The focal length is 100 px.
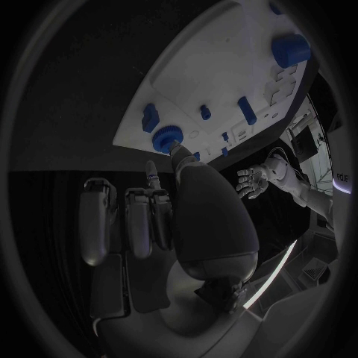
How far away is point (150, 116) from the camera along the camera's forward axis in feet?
0.339

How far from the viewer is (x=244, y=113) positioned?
119 mm

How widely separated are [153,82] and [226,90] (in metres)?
0.092

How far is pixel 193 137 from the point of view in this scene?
0.714ft

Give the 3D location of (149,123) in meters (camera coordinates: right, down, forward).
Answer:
(-0.030, -0.050, 0.106)

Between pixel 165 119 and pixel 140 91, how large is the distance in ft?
0.174

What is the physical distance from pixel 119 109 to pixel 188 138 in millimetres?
147

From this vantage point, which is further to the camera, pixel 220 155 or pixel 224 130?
pixel 220 155

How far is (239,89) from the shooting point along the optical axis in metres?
0.100

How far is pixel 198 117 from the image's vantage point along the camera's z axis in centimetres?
13.9

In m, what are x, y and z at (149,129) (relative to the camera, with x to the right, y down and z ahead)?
(-0.032, -0.047, 0.112)

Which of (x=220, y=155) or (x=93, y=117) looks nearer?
(x=93, y=117)

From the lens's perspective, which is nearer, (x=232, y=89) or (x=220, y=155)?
(x=232, y=89)

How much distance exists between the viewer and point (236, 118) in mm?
189

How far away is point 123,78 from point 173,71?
5.2 cm

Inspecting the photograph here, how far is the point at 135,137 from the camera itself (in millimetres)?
153

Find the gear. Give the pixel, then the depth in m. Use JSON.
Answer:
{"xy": [167, 135], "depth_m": 0.163}

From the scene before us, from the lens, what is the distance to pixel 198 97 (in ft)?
0.350
